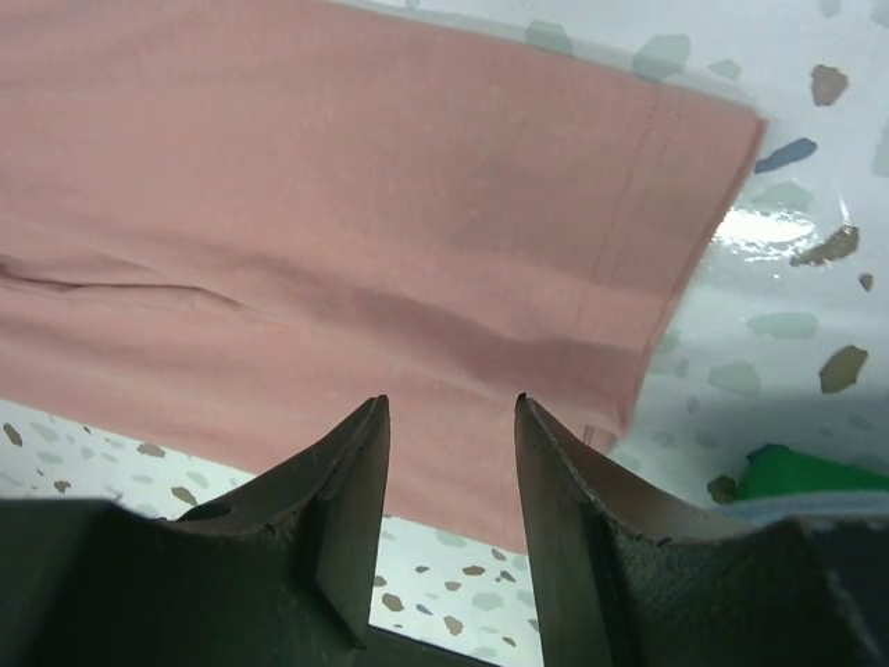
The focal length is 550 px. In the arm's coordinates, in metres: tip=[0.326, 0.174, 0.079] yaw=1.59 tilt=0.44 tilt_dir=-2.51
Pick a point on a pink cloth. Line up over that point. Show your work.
Pink cloth: pixel (282, 211)
Spot straight below the gripper: (500, 299)
Gap right in the picture ≈ -0.086 m
Gap up in the picture ≈ 0.028 m
Picture right, in the arm's axes = (cos(yaw), sin(yaw)) = (cos(1.59), sin(1.59)) = (-0.019, 1.000)
Picture up, in the arm's axes = (-sin(yaw), cos(yaw)) = (-1.000, -0.019)
Move = gap right × picture right + gap up × picture up = -0.086 × (-0.019, 1.000) + 0.028 × (-1.000, -0.019) = (-0.026, -0.087) m
Target = tip + move = (0.326, 0.174) + (-0.026, -0.087) = (0.300, 0.087) m
Distance to move = √((-0.026)² + (-0.087)²) = 0.091 m
Lined up before moving (within 0.02 m)? 0.091 ≥ 0.02, so no
